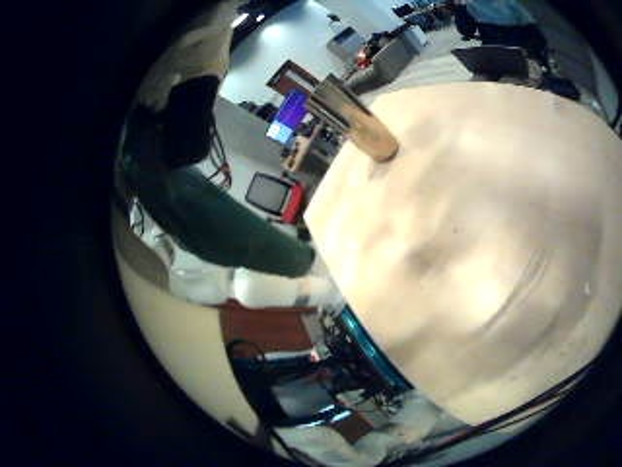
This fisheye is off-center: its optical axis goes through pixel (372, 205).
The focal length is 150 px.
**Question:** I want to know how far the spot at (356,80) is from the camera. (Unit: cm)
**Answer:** ~240.7 cm.

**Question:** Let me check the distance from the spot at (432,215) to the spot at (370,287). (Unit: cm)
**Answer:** ~22.5 cm.

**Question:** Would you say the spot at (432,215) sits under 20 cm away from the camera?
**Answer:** No.

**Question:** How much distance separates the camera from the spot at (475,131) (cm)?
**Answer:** ~28.4 cm.

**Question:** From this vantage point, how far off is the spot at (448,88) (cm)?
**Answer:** ~38.0 cm.

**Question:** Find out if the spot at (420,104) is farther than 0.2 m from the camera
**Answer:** Yes.

